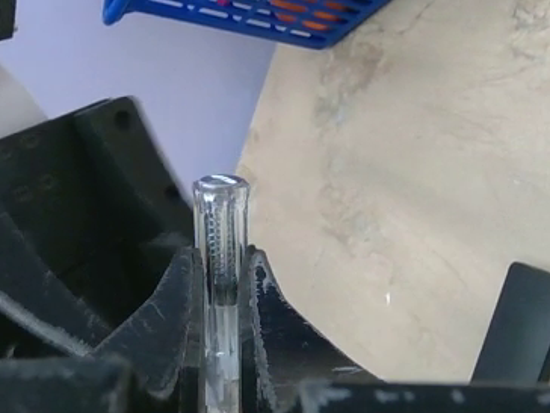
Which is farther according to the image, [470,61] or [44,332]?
[470,61]

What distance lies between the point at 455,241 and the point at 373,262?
0.08 metres

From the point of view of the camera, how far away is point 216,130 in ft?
2.20

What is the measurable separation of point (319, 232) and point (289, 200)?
6.1 cm

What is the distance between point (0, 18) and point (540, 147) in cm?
30.0

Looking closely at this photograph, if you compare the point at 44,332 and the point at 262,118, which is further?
the point at 262,118

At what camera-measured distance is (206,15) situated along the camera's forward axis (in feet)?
1.60

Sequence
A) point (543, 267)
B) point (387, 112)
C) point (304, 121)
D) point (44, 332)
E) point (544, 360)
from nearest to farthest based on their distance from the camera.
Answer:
1. point (44, 332)
2. point (544, 360)
3. point (543, 267)
4. point (387, 112)
5. point (304, 121)

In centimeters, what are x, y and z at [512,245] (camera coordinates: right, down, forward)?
(13.9, 2.3, 36.0)

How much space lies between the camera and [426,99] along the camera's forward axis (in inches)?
17.34

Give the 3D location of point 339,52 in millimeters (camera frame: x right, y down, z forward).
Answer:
(58, -140, 543)

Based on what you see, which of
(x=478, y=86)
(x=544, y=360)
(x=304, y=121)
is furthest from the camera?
(x=304, y=121)

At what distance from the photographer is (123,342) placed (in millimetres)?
87

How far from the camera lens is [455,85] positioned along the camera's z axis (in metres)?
0.42

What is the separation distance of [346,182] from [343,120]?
5.8cm

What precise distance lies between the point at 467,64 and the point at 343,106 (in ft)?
0.43

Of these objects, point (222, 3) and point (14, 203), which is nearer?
point (14, 203)

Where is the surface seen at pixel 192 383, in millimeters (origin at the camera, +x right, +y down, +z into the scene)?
(-10, 21, 72)

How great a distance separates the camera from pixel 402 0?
48.2 cm

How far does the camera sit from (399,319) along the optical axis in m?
0.42

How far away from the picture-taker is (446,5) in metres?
0.44

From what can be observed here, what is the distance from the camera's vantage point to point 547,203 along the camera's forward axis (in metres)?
0.35

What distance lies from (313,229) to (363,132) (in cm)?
9.5
